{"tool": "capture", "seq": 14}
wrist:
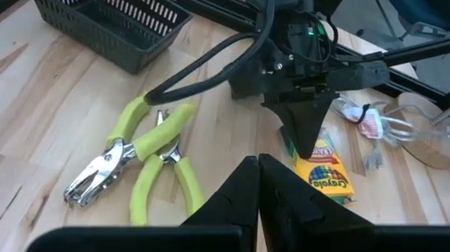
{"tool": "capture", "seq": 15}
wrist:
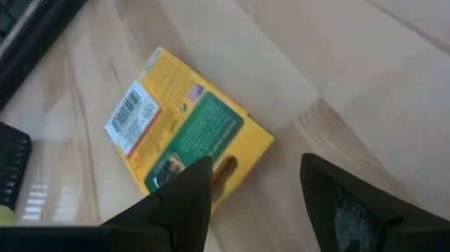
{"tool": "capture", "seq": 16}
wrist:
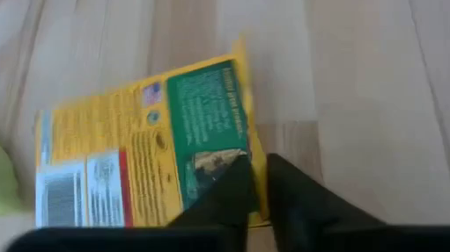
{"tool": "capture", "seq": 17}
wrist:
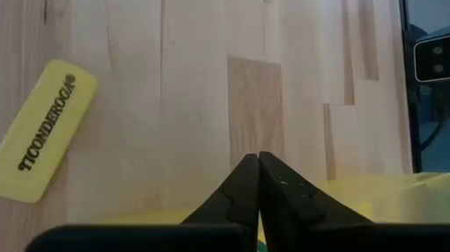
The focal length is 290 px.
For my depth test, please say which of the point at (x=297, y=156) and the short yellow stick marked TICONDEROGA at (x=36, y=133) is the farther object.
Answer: Comparing the short yellow stick marked TICONDEROGA at (x=36, y=133) and the point at (x=297, y=156), the more distant object is the point at (x=297, y=156).
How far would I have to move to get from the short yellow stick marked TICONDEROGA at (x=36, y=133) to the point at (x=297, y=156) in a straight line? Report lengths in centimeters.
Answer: The real-world distance between the short yellow stick marked TICONDEROGA at (x=36, y=133) and the point at (x=297, y=156) is approximately 15.2 centimeters.
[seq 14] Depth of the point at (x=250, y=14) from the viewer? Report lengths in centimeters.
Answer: Seen from the camera, the point at (x=250, y=14) lies at a depth of 49.7 centimeters.
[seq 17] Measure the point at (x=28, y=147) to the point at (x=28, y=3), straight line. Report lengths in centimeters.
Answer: The Euclidean distance from the point at (x=28, y=147) to the point at (x=28, y=3) measures 6.2 centimeters.
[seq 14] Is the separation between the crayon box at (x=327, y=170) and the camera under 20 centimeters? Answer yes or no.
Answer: No.
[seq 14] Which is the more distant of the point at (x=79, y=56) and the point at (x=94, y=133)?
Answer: As for the point at (x=79, y=56) and the point at (x=94, y=133), the farther away is the point at (x=79, y=56).
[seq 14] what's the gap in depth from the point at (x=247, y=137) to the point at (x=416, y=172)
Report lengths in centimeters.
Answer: Seen from the camera, the point at (x=416, y=172) lies further off than the point at (x=247, y=137) by about 8.0 centimeters.
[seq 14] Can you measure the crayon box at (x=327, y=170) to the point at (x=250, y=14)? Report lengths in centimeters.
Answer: The vector from the crayon box at (x=327, y=170) to the point at (x=250, y=14) has a length of 30.5 centimeters.
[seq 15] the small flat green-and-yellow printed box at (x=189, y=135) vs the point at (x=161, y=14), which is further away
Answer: Depth comparison of the small flat green-and-yellow printed box at (x=189, y=135) and the point at (x=161, y=14): the farther is the point at (x=161, y=14).
